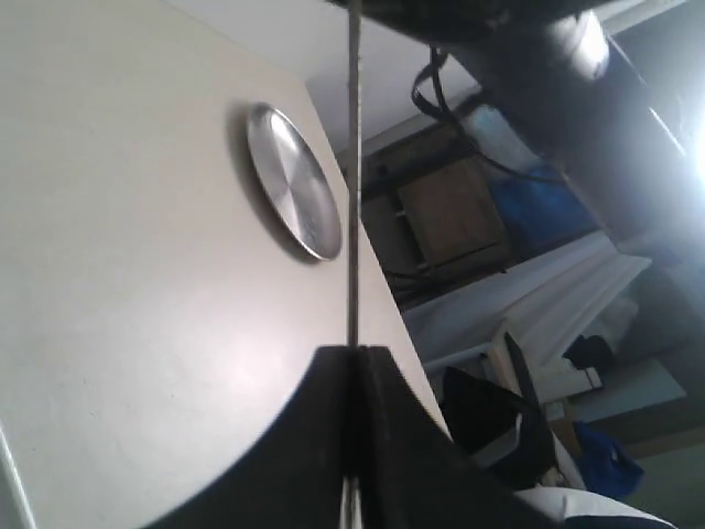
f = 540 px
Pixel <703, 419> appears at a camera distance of 3.095m.
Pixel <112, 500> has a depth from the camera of 0.276m.
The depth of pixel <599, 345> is 3.214m.
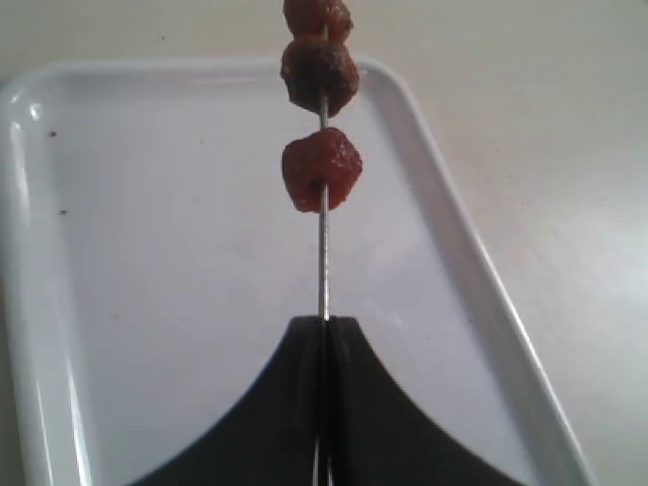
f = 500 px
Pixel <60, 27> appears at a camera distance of 0.232m.
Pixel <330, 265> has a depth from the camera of 0.219m.
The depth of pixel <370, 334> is 0.210m.
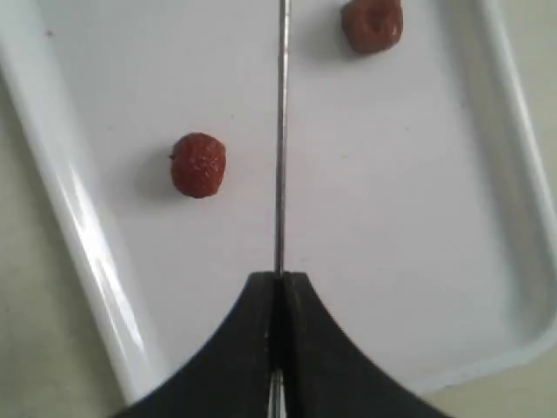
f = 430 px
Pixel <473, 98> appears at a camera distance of 0.182m.
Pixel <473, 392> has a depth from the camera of 0.191m.
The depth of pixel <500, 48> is 0.173m.
